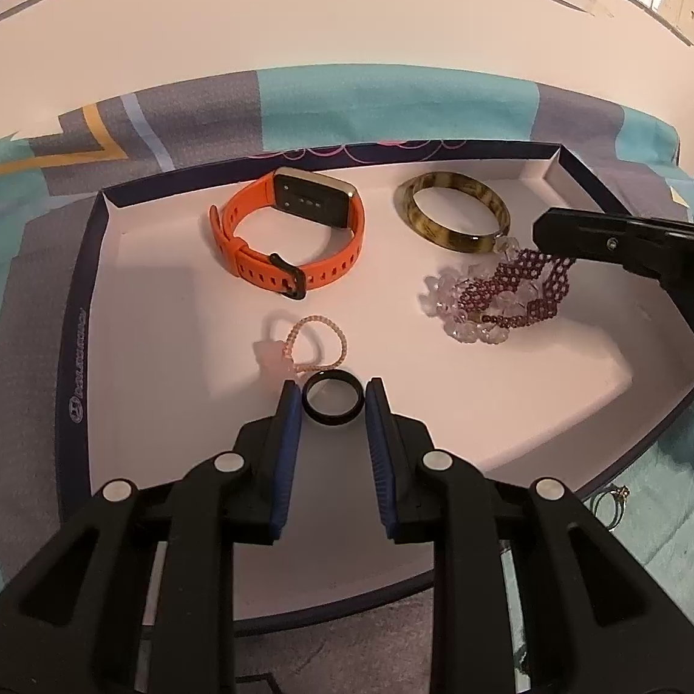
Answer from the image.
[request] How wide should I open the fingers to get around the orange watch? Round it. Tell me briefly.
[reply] Maybe 7 centimetres.
